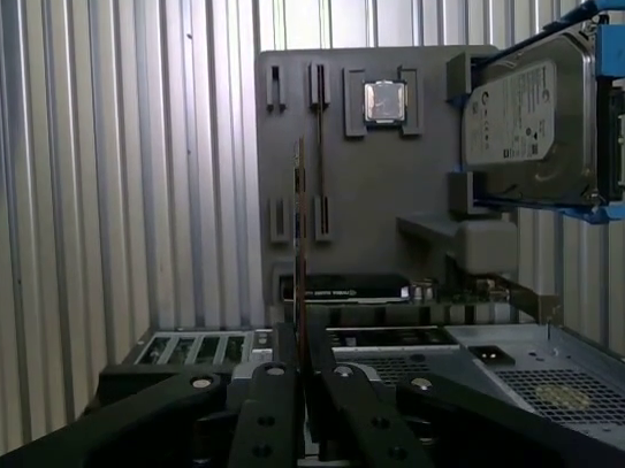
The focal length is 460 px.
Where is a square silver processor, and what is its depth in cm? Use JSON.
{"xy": [385, 97], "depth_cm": 37.0}
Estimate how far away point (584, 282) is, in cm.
39.7
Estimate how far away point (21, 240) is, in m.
0.393
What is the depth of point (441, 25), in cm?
38.6
